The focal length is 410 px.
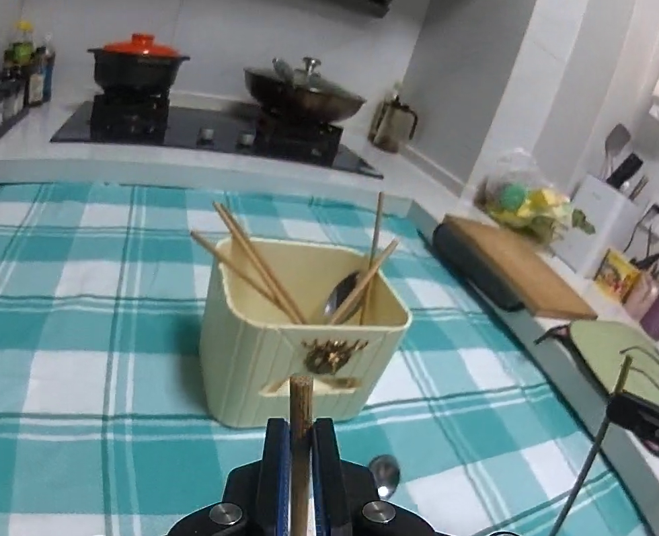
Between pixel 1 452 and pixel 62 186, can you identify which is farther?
pixel 62 186

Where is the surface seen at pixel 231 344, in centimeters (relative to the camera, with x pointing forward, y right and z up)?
(30.3, -7.4, -5.7)

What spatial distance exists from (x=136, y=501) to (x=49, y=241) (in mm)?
407

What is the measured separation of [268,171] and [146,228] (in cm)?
28.5

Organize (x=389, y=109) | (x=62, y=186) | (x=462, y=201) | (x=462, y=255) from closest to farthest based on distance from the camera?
(x=62, y=186) → (x=462, y=255) → (x=462, y=201) → (x=389, y=109)

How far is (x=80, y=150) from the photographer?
2.145ft

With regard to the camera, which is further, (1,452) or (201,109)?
(201,109)

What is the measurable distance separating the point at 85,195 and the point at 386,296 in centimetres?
53.9

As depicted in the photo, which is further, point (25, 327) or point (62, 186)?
point (62, 186)

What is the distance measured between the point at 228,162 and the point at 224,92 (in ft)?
1.830

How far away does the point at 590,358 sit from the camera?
0.521 metres

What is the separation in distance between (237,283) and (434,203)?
0.692 metres

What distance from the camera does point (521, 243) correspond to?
0.879 meters

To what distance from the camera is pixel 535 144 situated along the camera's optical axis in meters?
1.074

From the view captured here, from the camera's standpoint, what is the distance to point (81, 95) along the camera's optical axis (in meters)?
1.009

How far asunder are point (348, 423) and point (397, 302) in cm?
13.2

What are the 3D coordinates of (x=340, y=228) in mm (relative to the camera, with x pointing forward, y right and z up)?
(792, 21, 76)

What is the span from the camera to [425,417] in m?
0.433

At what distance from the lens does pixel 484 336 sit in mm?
620

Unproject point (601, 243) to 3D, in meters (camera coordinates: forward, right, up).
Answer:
(0.894, 0.691, 0.087)

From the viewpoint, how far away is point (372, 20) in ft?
3.948

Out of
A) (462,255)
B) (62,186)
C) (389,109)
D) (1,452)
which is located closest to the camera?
(1,452)

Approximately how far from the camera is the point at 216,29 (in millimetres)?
1068
